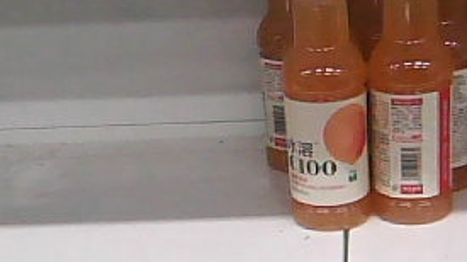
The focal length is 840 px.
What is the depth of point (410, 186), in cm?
63.9
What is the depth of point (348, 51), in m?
0.605
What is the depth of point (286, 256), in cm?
61.9
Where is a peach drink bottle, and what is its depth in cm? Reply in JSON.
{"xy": [411, 67], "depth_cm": 60.2}
